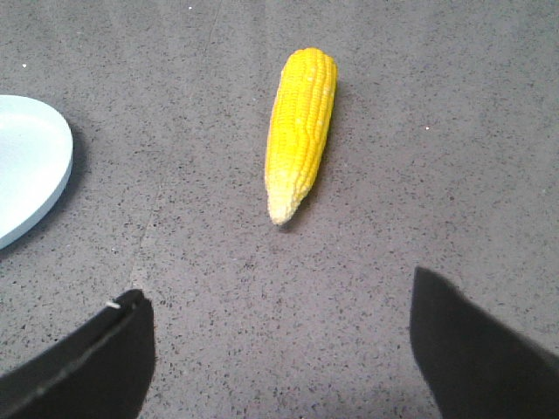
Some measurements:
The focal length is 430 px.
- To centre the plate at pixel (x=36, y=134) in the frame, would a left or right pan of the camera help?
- Left.
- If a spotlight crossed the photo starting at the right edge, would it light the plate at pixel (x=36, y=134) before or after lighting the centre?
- After.
